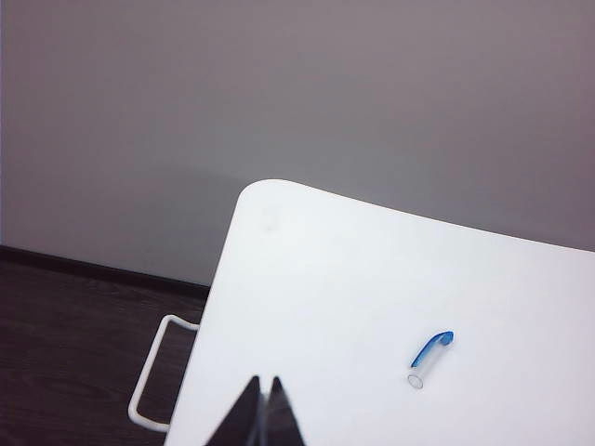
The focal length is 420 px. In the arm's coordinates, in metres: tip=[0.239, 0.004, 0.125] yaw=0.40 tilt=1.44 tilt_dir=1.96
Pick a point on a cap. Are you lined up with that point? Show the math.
Cap: at (447, 338)
Going straight down, the gripper lands: below the image
Gap right in the image ≈ 0.156 m
Gap up in the image ≈ 0.175 m
Image right, in the arm's axes = (cos(yaw), sin(yaw)) = (cos(0.40), sin(0.40)) = (0.921, 0.389)
Image up, in the arm's axes = (-sin(yaw), cos(yaw)) = (-0.389, 0.921)
Move = gap right * image right + gap up * image up = 0.156 * (0.921, 0.389) + 0.175 * (-0.389, 0.921) = (0.076, 0.222) m
Goal = tip + move = (0.239, 0.004) + (0.076, 0.222) = (0.315, 0.226) m
Length of the move = sqrt(0.076^2 + 0.222^2) = 0.235 m
Lined up (within 0.02 m)? 0.235 >= 0.02, so no
